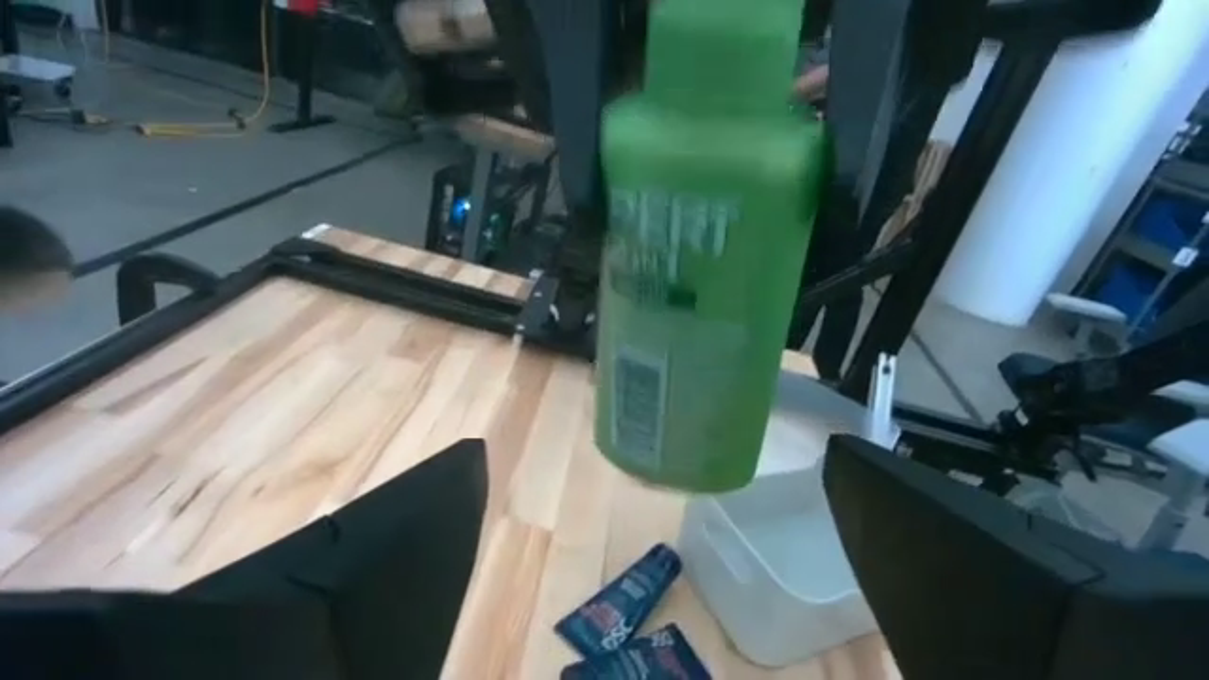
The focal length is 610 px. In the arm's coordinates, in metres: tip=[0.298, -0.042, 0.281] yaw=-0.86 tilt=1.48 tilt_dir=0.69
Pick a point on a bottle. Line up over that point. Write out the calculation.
Bottle: pixel (703, 246)
Where the gripper would land: (665, 452)
Gap right in the image ≈ -0.004 m
Gap up in the image ≈ 0.006 m
Image right, in the arm's axes = (cos(yaw), sin(yaw)) = (cos(-0.86), sin(-0.86)) = (0.652, -0.758)
Image up, in the arm's axes = (-sin(yaw), cos(yaw)) = (0.758, 0.652)
Move = gap right × image right + gap up × image up = -0.004 × (0.652, -0.758) + 0.006 × (0.758, 0.652) = (0.002, 0.007) m
Goal = tip + move = (0.298, -0.042) + (0.002, 0.007) = (0.300, -0.035) m
Length of the move = √(0.002² + 0.007²) = 0.007 m
Lined up before the move (within 0.02 m)? 0.007 < 0.02, so yes
